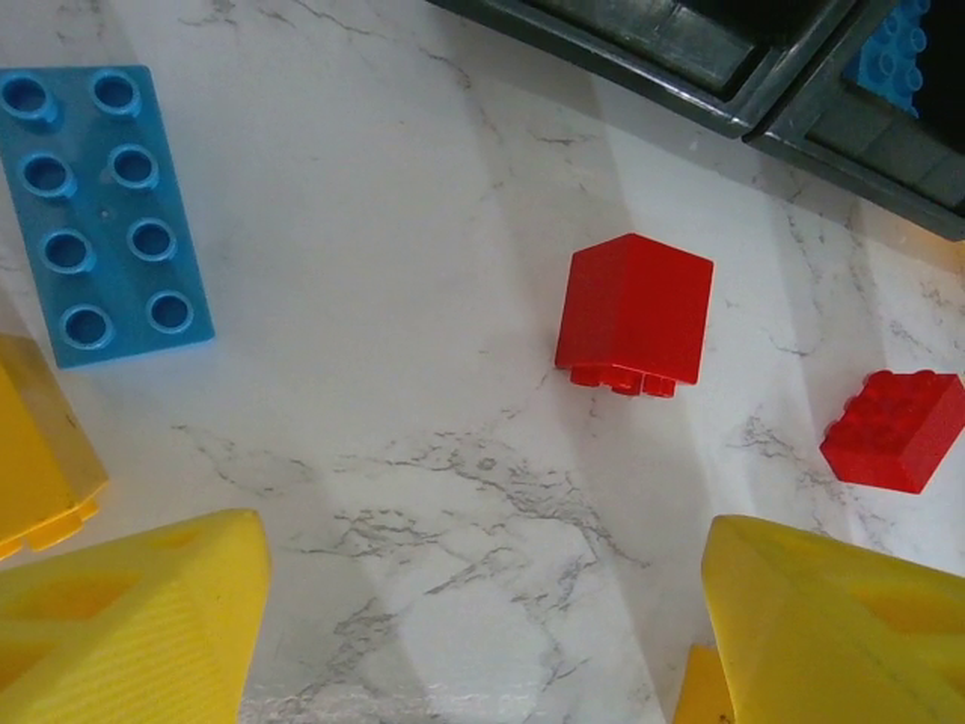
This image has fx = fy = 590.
Cropping away the half of the image without the red lego at (638, 293), which half would be kept, left or right?
[A] left
[B] right
Answer: B
Trimming the image from the bottom edge upward, which of the red lego at (638, 293) or the yellow lego at (52, 471) stays visible longer?
[A] the red lego
[B] the yellow lego
Answer: A
If the image is turned a quarter turn clockwise, does the yellow lego at (52, 471) end up lower or higher than the red lego at (638, 293)?
[A] higher
[B] lower
Answer: A
If the photo is revealed on screen with an upward wipe, which of the red lego at (638, 293) or the yellow lego at (52, 471) shows up first?
[A] the red lego
[B] the yellow lego
Answer: B
If the gripper traveled in a straight line from the camera to each object, which trip would be longer, the red lego at (638, 293) or the yellow lego at (52, 471)?
[A] the yellow lego
[B] the red lego
Answer: B
